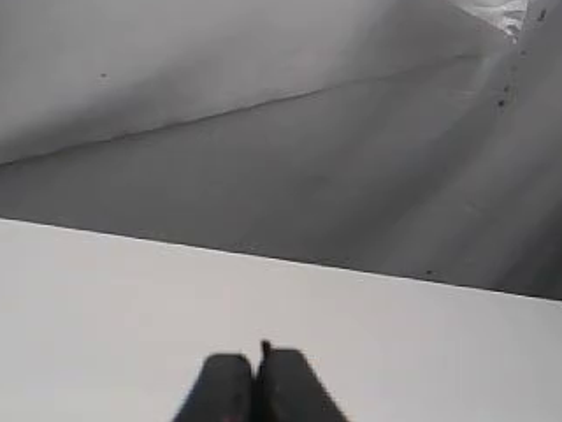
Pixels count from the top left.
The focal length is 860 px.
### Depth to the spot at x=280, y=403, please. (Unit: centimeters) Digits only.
9.8

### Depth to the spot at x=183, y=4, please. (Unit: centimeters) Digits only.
102.5

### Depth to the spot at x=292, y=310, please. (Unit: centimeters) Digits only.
71.1

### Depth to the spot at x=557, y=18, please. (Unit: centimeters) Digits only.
123.4

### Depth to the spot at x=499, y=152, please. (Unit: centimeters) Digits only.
130.2

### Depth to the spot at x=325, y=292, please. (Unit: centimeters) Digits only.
76.9

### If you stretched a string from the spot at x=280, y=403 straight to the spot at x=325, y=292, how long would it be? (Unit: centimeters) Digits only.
67.4

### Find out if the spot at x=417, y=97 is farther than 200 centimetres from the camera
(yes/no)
No.

